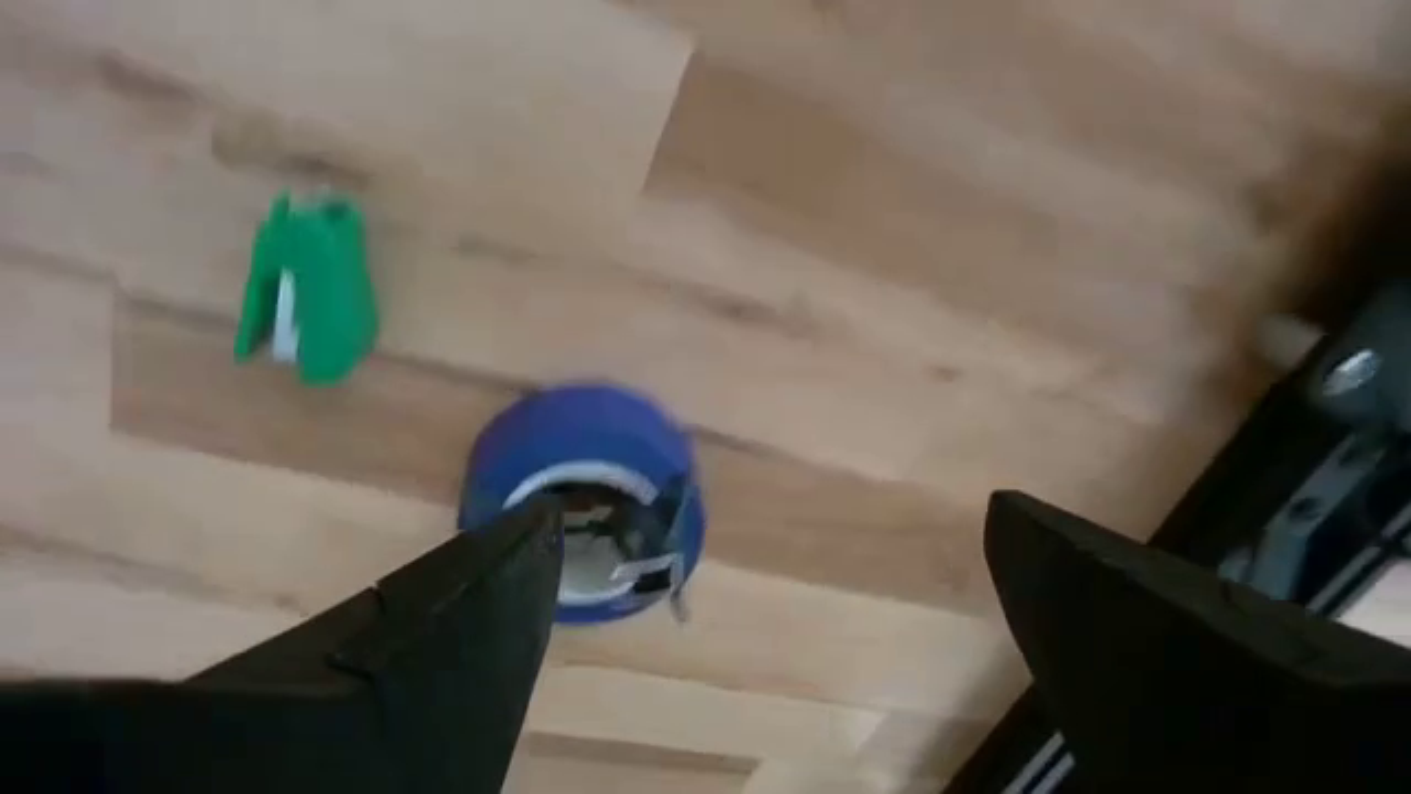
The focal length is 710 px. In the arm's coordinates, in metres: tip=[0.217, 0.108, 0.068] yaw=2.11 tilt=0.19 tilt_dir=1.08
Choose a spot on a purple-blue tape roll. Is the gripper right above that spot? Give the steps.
Purple-blue tape roll: at (580, 530)
Spot straight below the gripper: (732, 308)
Error right in the image ≈ -0.040 m
Error up in the image ≈ -0.041 m
Image right, in the arm's axes = (cos(yaw), sin(yaw)) = (cos(2.11), sin(2.11)) = (-0.513, 0.858)
Image up, in the arm's axes = (-sin(yaw), cos(yaw)) = (-0.858, -0.513)
Move = error right × image right + error up × image up = -0.040 × (-0.513, 0.858) + (-0.041) × (-0.858, -0.513) = (0.056, -0.013) m
Goal = tip + move = (0.217, 0.108) + (0.056, -0.013) = (0.273, 0.095) m
Length of the move = √(0.056² + (-0.013)²) = 0.057 m
Lined up (within 0.02 m)? 0.057 ≥ 0.02, so no
